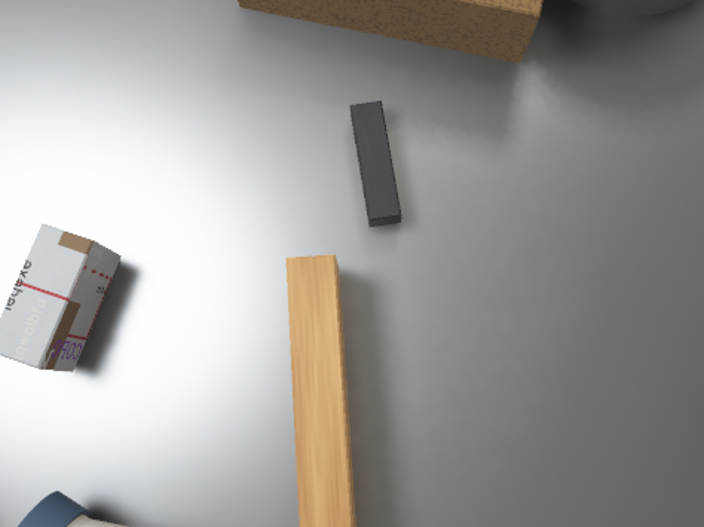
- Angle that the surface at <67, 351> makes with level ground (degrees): 90
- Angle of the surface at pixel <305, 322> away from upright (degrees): 90
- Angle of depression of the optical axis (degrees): 79
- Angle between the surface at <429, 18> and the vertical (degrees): 0
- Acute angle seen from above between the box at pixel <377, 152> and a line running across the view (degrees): 81
